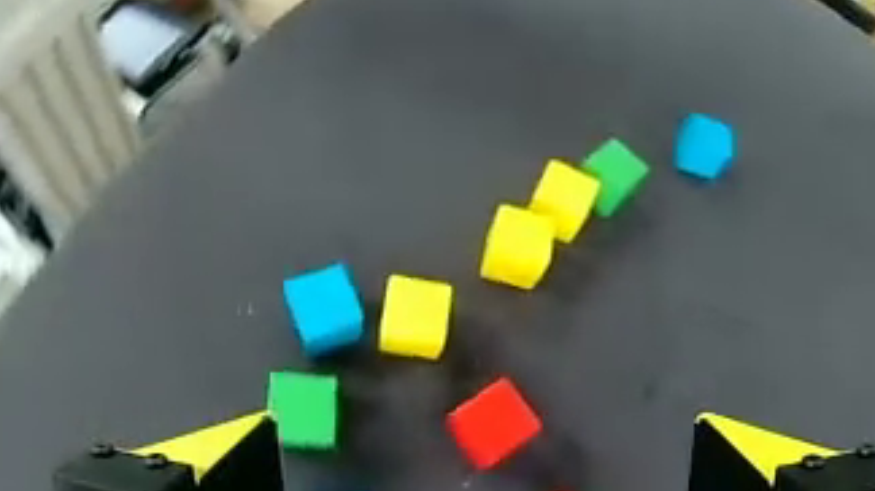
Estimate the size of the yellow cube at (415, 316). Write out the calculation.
Physical size ≈ 3.6 cm
Endpoints: (410, 354), (421, 279)
Size in pixels = sqrt((421 - 410)^2 + (354 - 279)^2) = 76 px
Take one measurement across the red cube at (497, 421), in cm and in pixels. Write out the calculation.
Physical size ≈ 3.4 cm
Endpoints: (462, 446), (524, 402)
Size in pixels = sqrt((524 - 462)^2 + (446 - 402)^2) = 76 px
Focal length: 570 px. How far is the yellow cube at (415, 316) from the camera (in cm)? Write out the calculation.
Depth = focal length * physical size / size in pixels = 570 * 3.6 / 76 = 27.0 cm
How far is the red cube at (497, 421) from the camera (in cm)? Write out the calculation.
Depth = focal length * physical size / size in pixels = 570 * 3.4 / 76 = 25.5 cm
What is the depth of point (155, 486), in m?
0.07
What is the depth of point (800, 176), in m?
0.42
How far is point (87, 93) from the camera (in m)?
0.51
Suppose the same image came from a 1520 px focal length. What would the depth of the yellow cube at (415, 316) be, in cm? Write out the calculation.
Depth = focal length * physical size / size in pixels = 1520 * 3.6 / 76 = 72.0 cm
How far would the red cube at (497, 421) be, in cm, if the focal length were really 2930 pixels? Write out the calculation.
Depth = focal length * physical size / size in pixels = 2930 * 3.4 / 76 = 131.1 cm
